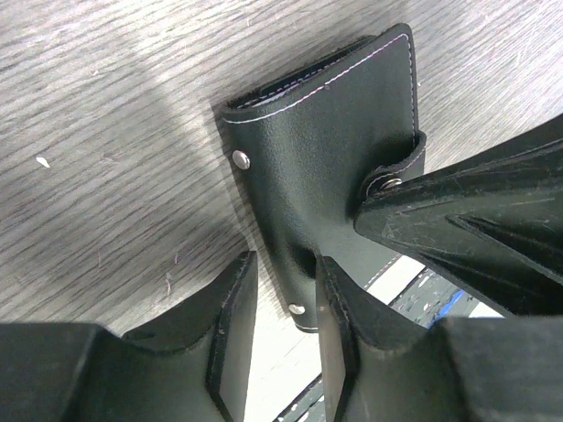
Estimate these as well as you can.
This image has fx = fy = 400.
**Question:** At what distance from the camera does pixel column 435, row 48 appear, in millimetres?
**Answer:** 177

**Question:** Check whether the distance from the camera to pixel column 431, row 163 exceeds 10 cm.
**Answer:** yes

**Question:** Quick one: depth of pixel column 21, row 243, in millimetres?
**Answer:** 100

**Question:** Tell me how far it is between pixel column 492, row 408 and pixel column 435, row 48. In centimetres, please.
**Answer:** 18.1

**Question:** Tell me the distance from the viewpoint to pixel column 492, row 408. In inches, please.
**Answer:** 1.2

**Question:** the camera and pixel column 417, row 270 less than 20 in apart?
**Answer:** yes

